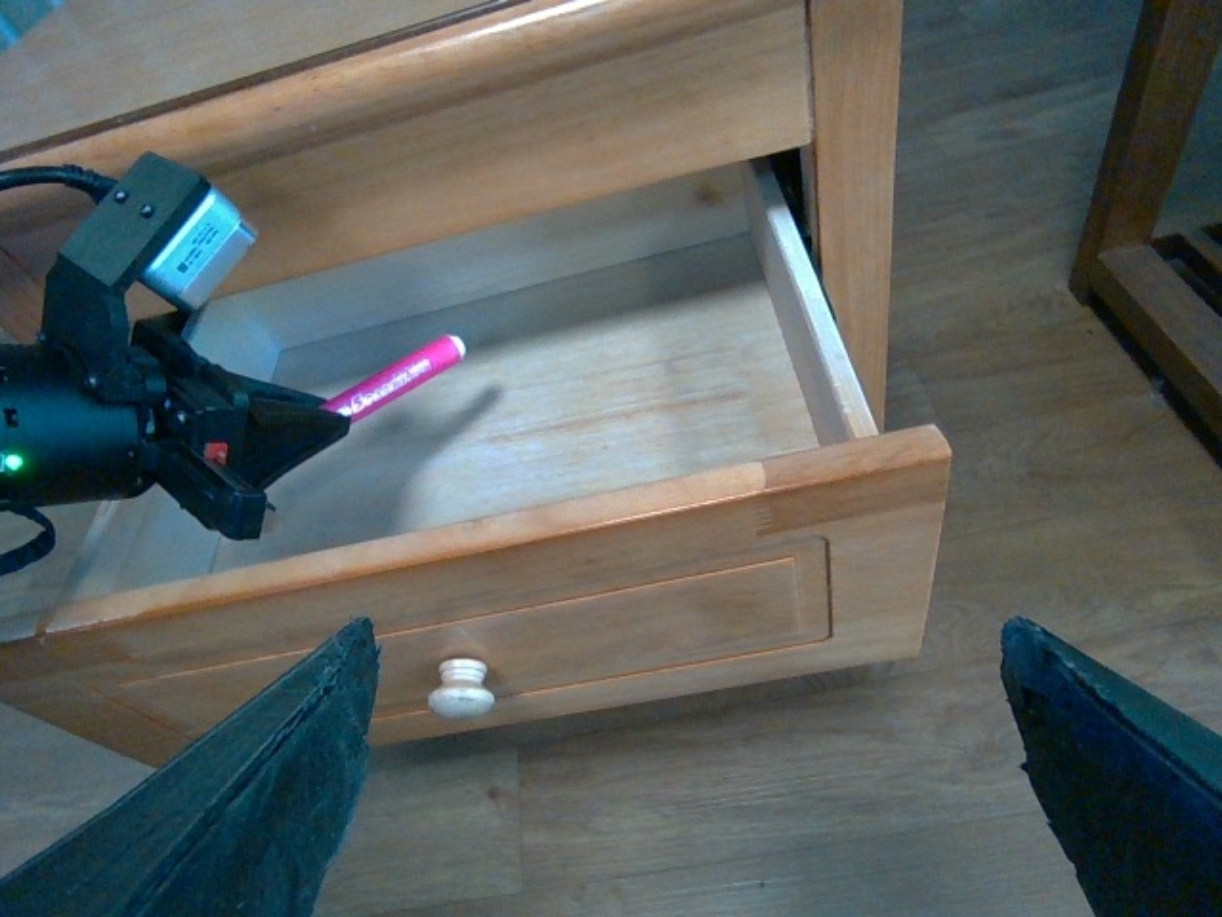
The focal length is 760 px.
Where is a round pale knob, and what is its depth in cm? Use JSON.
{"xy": [461, 684], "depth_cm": 28.8}
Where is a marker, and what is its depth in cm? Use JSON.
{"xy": [405, 373], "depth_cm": 40.9}
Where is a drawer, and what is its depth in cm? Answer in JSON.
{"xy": [631, 575], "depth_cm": 25.6}
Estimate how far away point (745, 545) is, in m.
0.247
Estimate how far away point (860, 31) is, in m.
0.310
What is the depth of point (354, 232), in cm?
35.9
